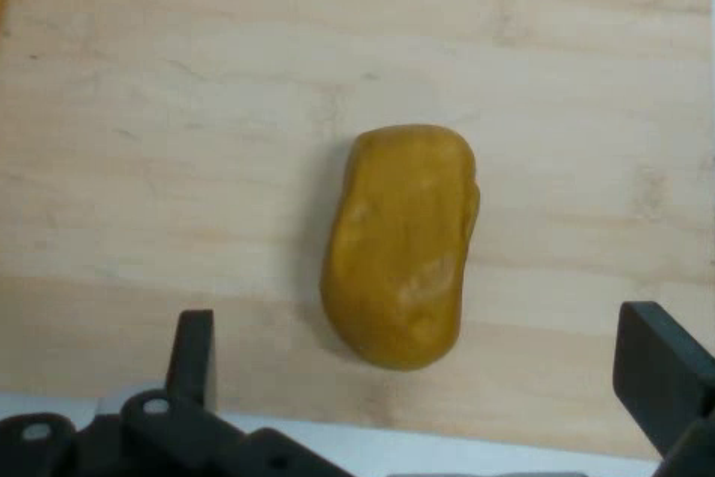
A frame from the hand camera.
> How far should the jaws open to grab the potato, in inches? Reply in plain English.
Around 2.0 inches, I'd say.
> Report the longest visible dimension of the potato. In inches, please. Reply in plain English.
Estimated 3.6 inches.
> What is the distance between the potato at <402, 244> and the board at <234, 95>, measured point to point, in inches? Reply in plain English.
Around 4.3 inches.
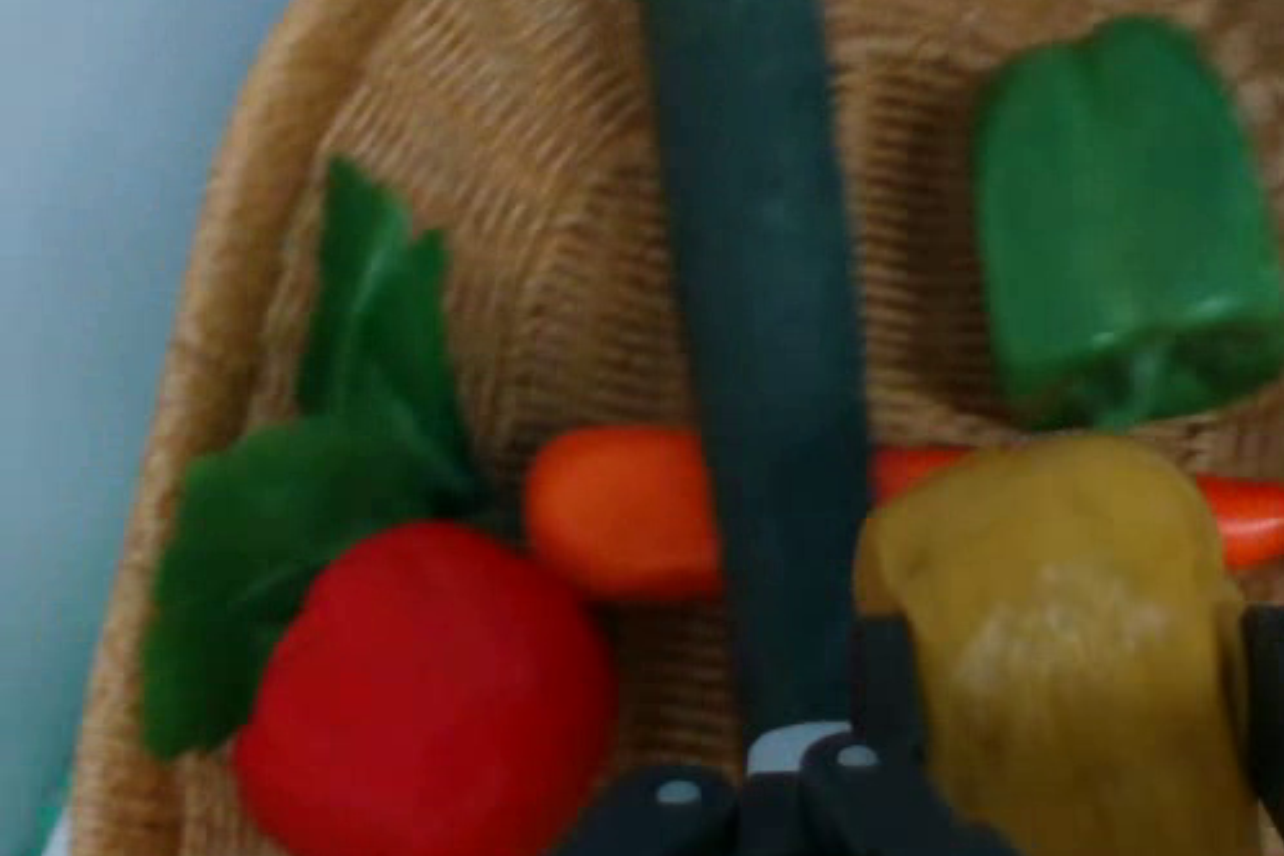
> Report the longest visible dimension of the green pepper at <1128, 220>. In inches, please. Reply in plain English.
Estimated 3.2 inches.
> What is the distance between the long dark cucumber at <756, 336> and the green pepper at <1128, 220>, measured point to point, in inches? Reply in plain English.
Around 3.1 inches.
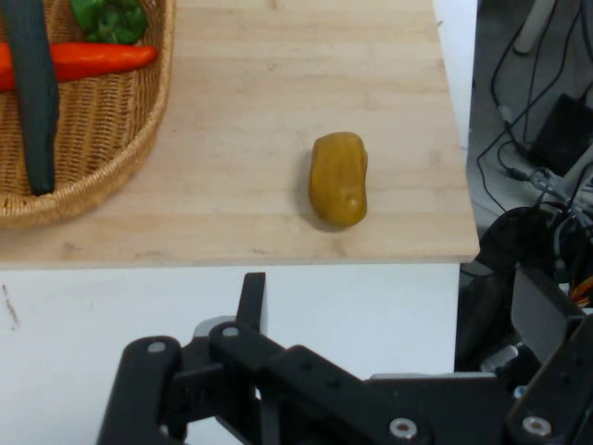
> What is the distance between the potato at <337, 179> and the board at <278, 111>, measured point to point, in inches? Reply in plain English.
Around 5.1 inches.
